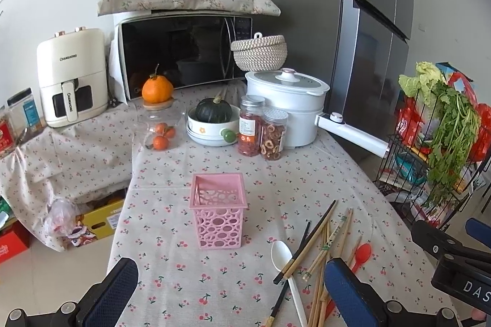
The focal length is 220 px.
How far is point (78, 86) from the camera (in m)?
0.469
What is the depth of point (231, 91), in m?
0.793
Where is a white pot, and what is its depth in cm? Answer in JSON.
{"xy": [286, 89], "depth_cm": 47.0}
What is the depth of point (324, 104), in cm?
73.4
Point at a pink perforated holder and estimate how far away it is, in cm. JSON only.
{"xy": [222, 207], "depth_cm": 29.3}
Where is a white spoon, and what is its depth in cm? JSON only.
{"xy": [280, 251], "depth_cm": 35.0}
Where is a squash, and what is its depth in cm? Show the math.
Pixel: (210, 111)
Edges: (195, 109), (232, 109)
Span in pixels = 232 - 195 = 37 px
Actual span ≈ 9.8 cm
Depth = focal length * actual span / span in pixels = 220 * 9.8 / 37 = 58.3 cm
